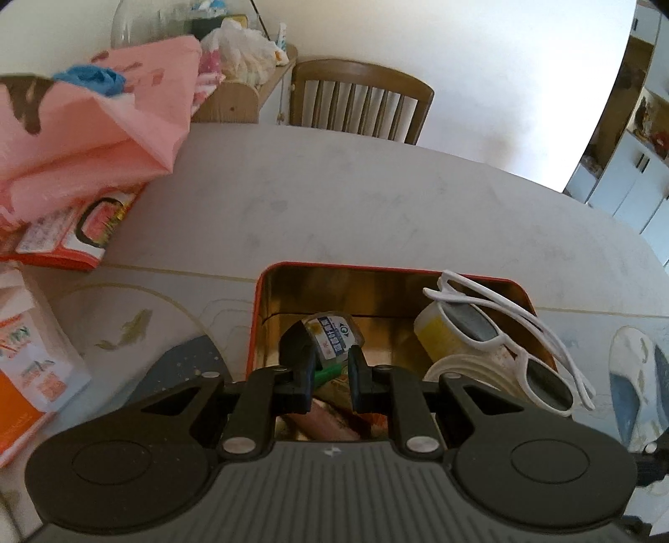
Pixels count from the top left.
Estimate how far from the lens point x=332, y=121 is.
960 millimeters

Estimate how far from the lens point x=130, y=300 is.
213 millimeters

Estimate how far from the lens point x=426, y=477 is.
49 millimeters

